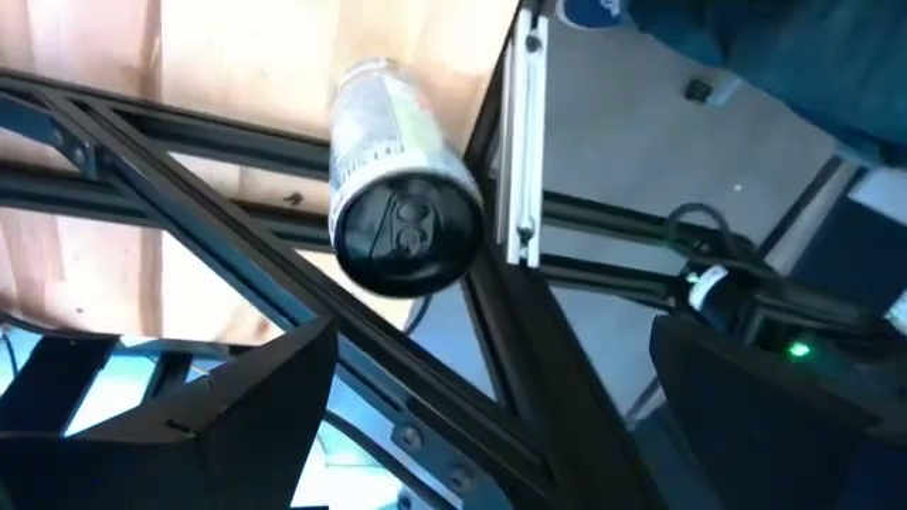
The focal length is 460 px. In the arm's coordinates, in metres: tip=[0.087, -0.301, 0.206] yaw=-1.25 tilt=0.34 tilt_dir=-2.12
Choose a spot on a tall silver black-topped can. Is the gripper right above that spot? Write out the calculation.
Tall silver black-topped can: at (404, 217)
Going straight down, the gripper lands at: (442, 206)
Gap right in the picture ≈ -0.014 m
Gap up in the picture ≈ -0.003 m
Picture right, in the arm's axes = (cos(yaw), sin(yaw)) = (cos(-1.25), sin(-1.25)) = (0.315, -0.949)
Picture up, in the arm's axes = (-sin(yaw), cos(yaw)) = (0.949, 0.315)
Move = gap right × picture right + gap up × picture up = -0.014 × (0.315, -0.949) + (-0.003) × (0.949, 0.315) = (-0.007, 0.012) m
Goal = tip + move = (0.087, -0.301) + (-0.007, 0.012) = (0.080, -0.289) m
Distance to move = √((-0.007)² + 0.012²) = 0.014 m
Lined up (within 0.02 m)? 0.014 < 0.02, so yes
